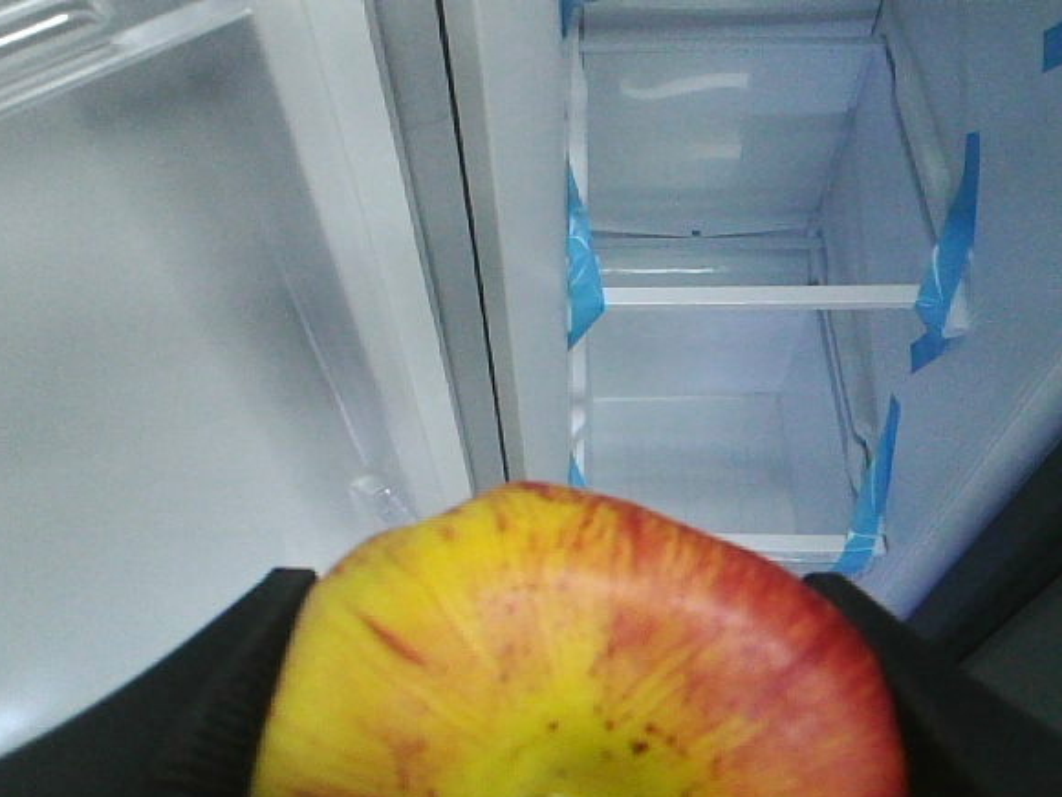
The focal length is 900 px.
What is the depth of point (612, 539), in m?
0.089
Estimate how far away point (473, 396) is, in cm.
44.2
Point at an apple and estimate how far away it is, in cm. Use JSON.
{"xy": [546, 682], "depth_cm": 8.1}
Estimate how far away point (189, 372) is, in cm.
32.5
